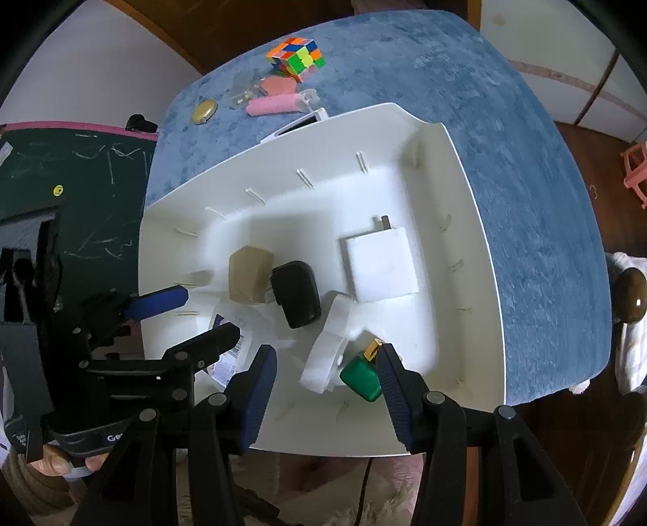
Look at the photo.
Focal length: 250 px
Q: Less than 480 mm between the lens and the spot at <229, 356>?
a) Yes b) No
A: a
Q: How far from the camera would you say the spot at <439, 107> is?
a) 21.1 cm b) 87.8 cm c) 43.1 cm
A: a
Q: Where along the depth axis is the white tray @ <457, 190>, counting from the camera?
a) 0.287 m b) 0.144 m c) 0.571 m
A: b
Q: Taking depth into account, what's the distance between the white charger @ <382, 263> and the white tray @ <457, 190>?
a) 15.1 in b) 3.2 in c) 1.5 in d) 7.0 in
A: b
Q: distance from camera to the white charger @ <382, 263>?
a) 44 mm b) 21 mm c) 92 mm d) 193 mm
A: d
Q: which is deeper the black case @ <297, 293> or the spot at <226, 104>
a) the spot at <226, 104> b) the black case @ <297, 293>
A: a
